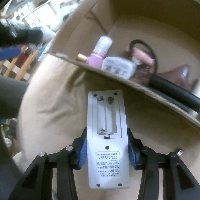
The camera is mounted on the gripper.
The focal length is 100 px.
> For the white remote control @ (107, 116) and the spot at (68, 150), whose distance to the camera is larger?
The white remote control @ (107, 116)
> Identify the one closer to the camera: the pink bottle @ (95, 60) or the black tube @ (174, 91).
The black tube
> What's the distance to the spot at (162, 119) from the camera position? A rough figure will do.
4 inches
> Work out how far the spot at (160, 177) is from the camera's viewpoint. A rough figure will do.
3 inches
> If you measured from the camera, would the spot at (50, 107) or the spot at (145, 65) be closer?
The spot at (145, 65)
> What depth would a depth sensor at the camera report for the spot at (99, 109)? A rough figure will do.
5 inches
> Work out how far the spot at (112, 35) is from the camera's viewpoint. A rough figure will do.
6 inches
> Give me the direct distance from the pink bottle @ (95, 60) to the spot at (99, 109). A rough figure will do.
3 inches
